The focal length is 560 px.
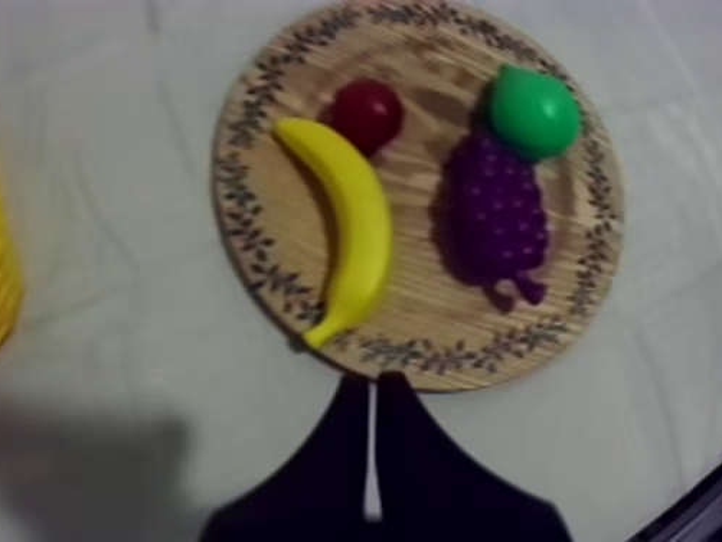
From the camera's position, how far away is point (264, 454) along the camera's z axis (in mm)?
342

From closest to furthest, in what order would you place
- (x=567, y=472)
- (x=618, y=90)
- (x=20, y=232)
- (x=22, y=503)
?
(x=22, y=503) → (x=20, y=232) → (x=567, y=472) → (x=618, y=90)

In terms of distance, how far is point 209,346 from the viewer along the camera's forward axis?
1.153 ft

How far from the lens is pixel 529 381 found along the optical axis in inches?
15.33

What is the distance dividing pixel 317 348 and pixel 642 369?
0.875 feet

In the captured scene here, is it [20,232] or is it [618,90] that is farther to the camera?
[618,90]

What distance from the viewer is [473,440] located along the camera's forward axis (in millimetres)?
370

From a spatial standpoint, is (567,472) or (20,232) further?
(567,472)

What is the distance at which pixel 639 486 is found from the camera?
0.388 m

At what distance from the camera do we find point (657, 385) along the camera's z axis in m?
0.412

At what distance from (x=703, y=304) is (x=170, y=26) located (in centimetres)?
52.2

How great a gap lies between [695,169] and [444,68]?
0.907ft

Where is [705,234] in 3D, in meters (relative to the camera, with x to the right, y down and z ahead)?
(0.331, -0.036, 0.462)

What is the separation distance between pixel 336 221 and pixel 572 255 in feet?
0.607

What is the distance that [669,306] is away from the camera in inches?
17.02

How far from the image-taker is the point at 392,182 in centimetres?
40.3

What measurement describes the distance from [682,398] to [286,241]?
0.355 meters

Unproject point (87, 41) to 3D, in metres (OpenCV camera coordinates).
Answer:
(-0.220, -0.185, 0.382)

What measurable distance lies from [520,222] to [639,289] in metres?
0.154

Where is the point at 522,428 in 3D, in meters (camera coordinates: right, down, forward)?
(0.116, 0.114, 0.379)

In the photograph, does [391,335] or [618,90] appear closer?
[391,335]

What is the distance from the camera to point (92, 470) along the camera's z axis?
315 mm

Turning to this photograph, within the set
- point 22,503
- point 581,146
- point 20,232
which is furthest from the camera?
point 581,146
